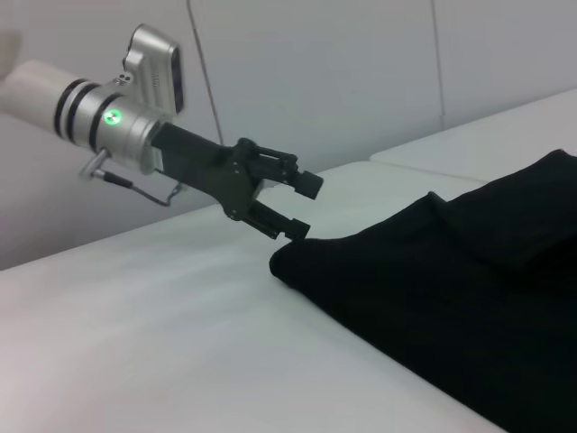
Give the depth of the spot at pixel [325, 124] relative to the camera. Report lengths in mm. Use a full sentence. The depth of the spot at pixel [325, 124] is 861mm.
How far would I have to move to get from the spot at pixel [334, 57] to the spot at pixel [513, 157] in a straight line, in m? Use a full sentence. A string stretched from the spot at pixel [334, 57] to the spot at pixel [513, 157] would measure 0.306m.
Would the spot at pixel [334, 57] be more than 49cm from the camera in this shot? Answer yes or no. yes
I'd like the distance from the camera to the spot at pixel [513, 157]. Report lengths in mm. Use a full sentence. The spot at pixel [513, 157] lies at roughly 709mm from the camera.
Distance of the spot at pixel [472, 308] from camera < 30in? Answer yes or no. yes
